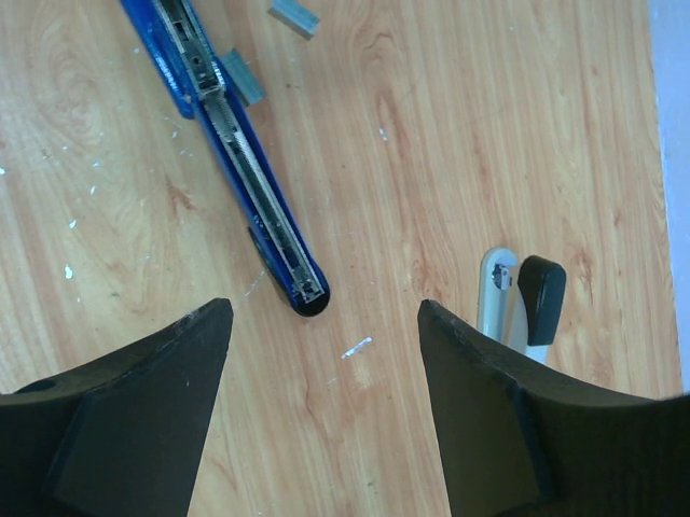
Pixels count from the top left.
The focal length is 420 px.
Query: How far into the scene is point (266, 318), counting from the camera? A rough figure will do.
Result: 28cm
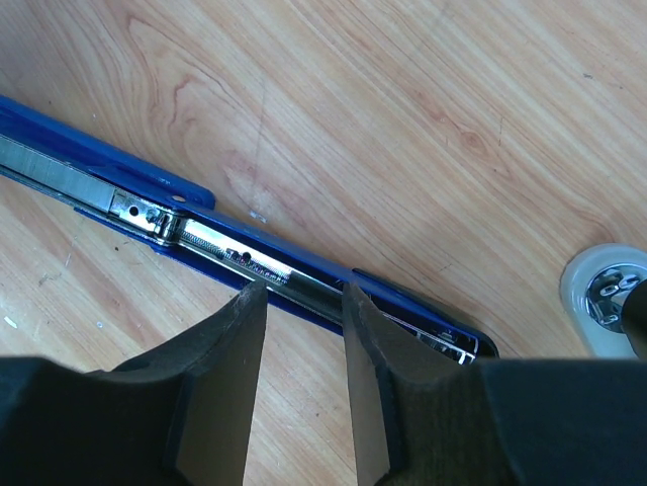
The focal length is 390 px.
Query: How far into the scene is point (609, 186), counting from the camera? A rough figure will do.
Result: 16cm
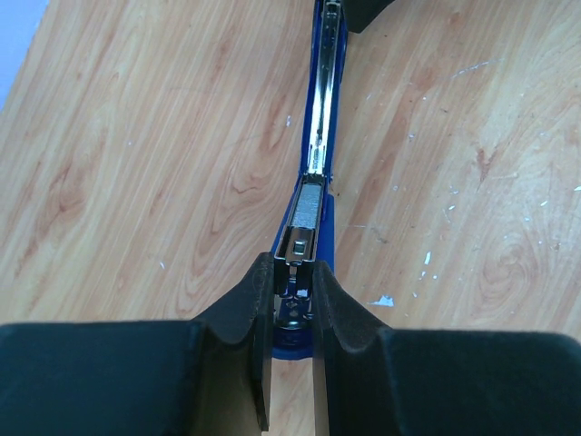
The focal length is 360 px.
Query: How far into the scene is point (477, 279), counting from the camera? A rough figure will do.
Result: 23cm
